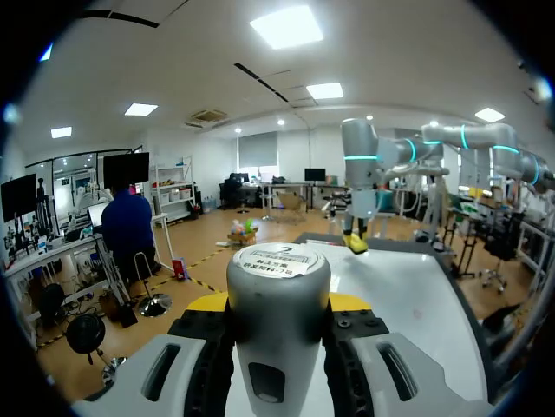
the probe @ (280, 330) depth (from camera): 7 cm.
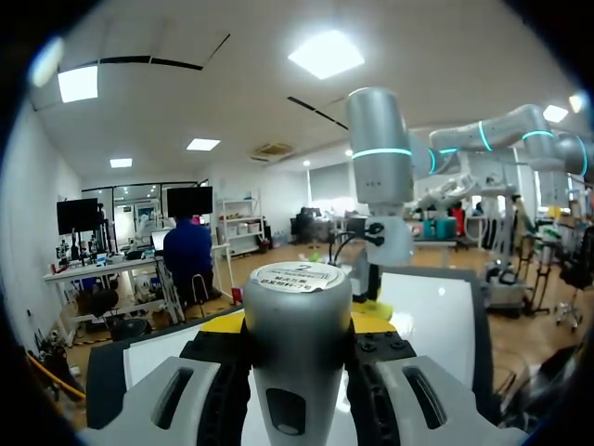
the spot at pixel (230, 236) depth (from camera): 473 cm.
